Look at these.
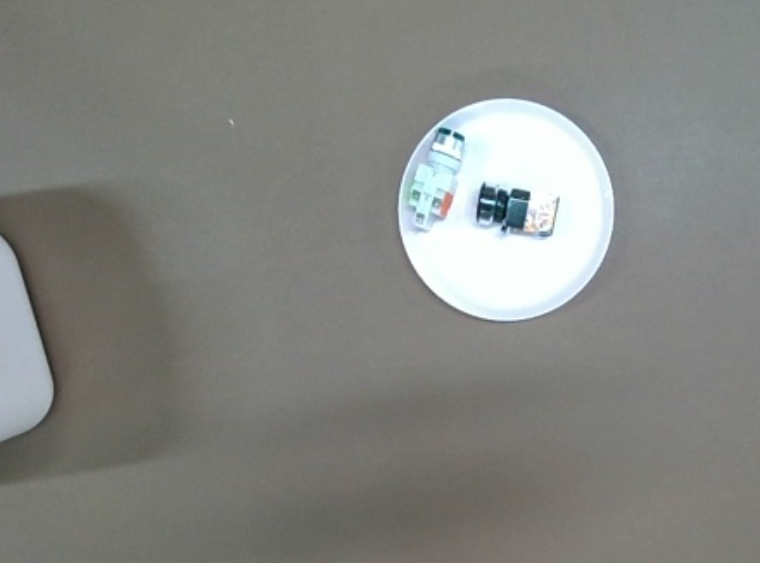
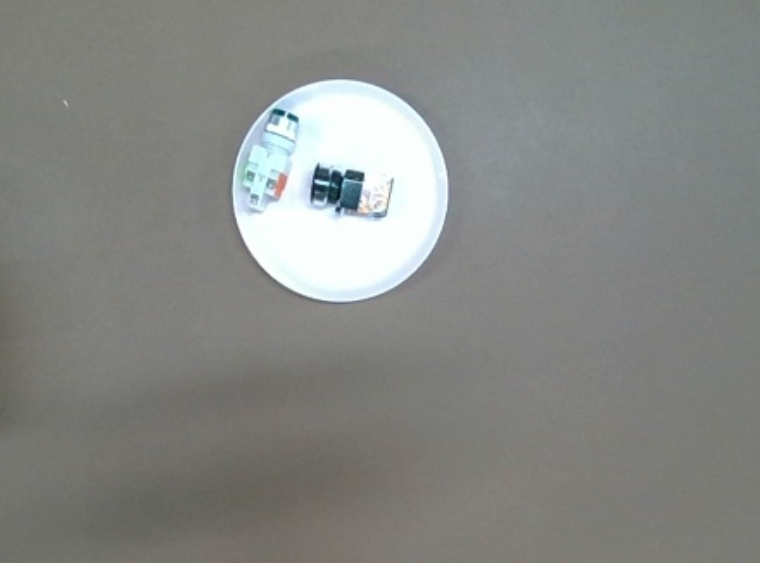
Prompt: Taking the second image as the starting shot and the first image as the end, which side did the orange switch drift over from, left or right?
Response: left

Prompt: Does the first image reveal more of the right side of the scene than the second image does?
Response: no

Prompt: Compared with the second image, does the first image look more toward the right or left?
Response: left

